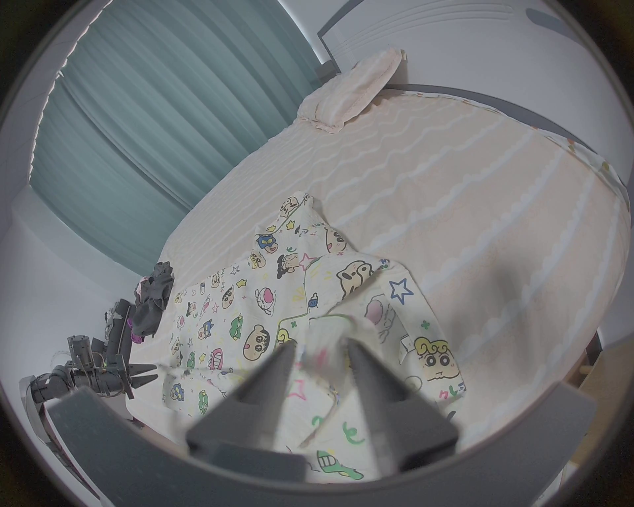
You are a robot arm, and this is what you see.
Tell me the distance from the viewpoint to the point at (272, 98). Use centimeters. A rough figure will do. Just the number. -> 103
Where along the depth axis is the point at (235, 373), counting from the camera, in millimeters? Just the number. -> 205
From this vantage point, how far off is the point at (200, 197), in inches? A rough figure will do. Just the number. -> 56
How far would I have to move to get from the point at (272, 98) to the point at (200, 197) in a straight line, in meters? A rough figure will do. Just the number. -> 1.12
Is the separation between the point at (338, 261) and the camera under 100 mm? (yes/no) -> No
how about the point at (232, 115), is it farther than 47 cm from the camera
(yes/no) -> Yes
